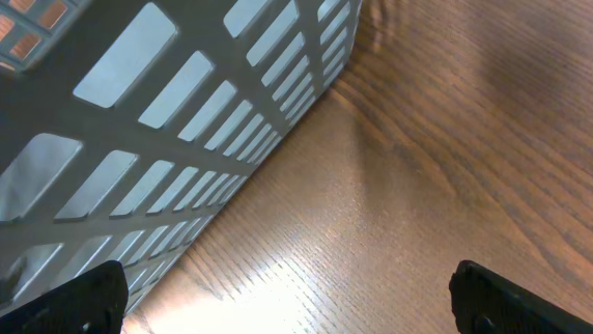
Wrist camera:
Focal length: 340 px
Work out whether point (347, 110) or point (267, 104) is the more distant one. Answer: point (347, 110)
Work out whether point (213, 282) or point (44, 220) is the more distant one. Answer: point (213, 282)
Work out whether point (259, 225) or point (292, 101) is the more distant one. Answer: point (259, 225)
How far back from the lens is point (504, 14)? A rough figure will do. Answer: approximately 0.27 meters
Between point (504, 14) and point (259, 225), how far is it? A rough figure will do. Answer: approximately 0.26 meters
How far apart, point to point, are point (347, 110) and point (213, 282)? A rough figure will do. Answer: approximately 0.18 meters
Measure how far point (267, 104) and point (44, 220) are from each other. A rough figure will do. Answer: approximately 0.10 meters
